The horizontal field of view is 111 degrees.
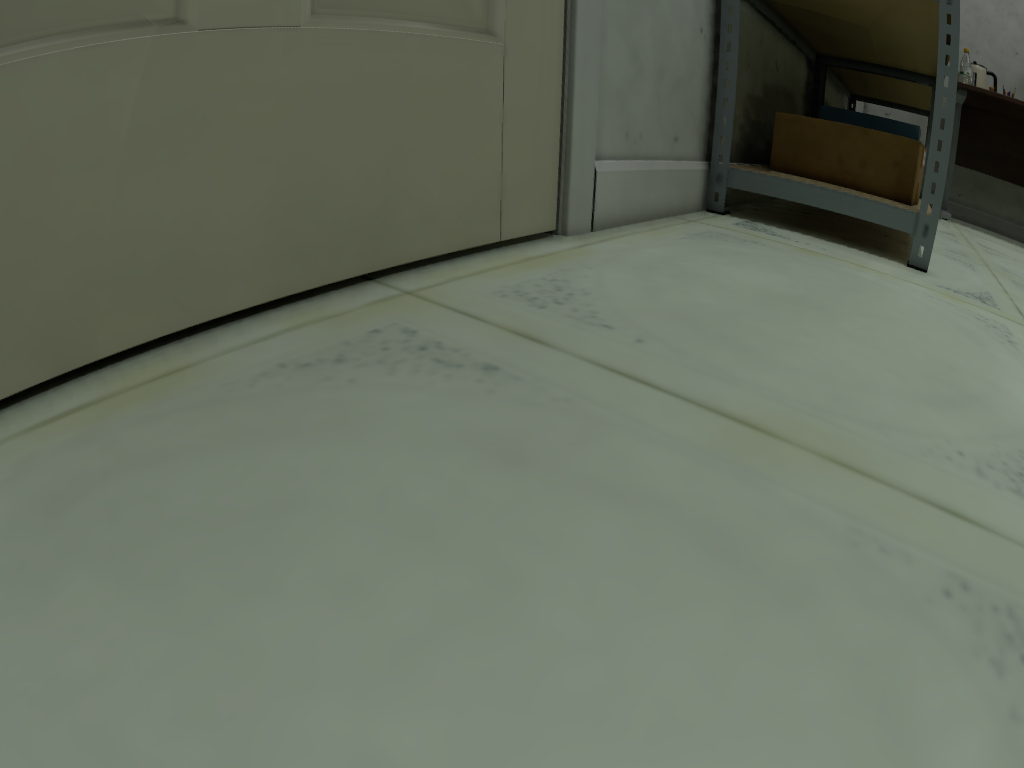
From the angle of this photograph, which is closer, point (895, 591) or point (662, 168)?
point (895, 591)

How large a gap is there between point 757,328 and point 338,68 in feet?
1.376

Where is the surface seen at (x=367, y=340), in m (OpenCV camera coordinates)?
(-0.103, -0.031, 0.365)

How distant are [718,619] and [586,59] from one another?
2.098 feet

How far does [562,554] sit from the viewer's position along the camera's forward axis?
0.194 meters

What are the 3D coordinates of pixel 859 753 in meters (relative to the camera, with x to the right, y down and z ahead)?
(0.107, 0.114, 0.109)

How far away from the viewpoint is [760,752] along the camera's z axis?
117 mm

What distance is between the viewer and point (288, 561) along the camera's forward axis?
18.3 cm

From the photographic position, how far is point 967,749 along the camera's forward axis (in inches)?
3.81

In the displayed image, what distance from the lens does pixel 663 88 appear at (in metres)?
0.744

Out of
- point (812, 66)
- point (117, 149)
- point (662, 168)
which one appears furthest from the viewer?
point (812, 66)

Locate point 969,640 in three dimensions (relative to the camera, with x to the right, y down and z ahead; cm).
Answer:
(18.1, 10.2, 13.5)

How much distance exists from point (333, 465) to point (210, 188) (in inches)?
10.25

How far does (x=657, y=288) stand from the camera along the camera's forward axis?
0.489 metres

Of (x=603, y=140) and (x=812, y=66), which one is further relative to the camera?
(x=812, y=66)

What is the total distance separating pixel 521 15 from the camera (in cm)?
49.1

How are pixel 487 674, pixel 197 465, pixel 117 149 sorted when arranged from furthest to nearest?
pixel 117 149 → pixel 197 465 → pixel 487 674

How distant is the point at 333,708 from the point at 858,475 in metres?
0.262

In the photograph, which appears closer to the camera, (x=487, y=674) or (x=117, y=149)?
(x=487, y=674)

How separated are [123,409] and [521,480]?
0.255 metres

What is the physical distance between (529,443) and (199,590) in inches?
6.52

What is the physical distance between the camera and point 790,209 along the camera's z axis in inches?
46.24

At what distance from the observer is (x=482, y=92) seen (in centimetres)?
50.0
